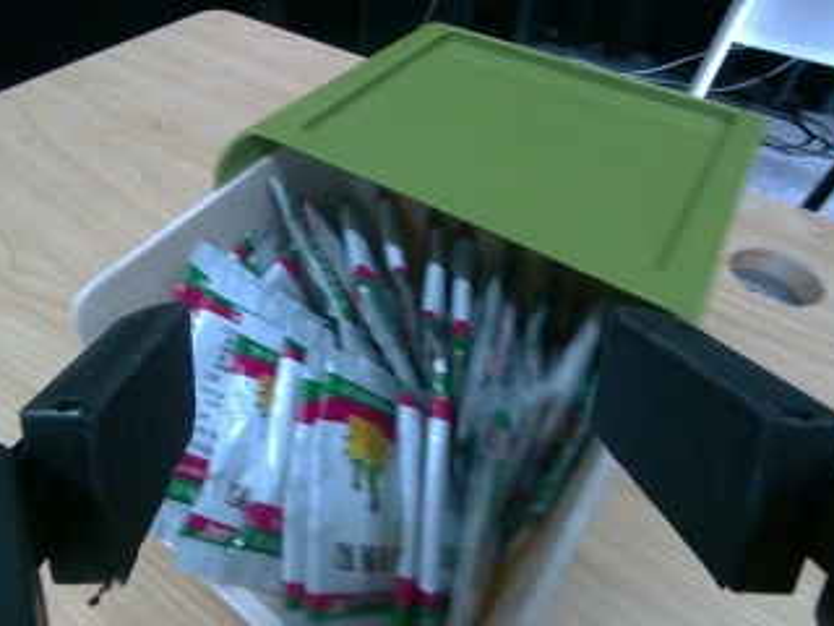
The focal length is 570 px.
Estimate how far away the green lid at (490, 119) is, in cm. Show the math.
True size: about 13.7 cm
Edge pixels: (359, 64), (729, 220)
Size in the image = sqrt((729 - 359)^2 + (220 - 64)^2) = 402 px
Distance = focal length * true size / size in the image = 570 * 13.7 / 402 = 19.4 cm
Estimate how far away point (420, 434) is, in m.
0.158
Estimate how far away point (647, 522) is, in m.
0.231
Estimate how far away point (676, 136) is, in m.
0.198
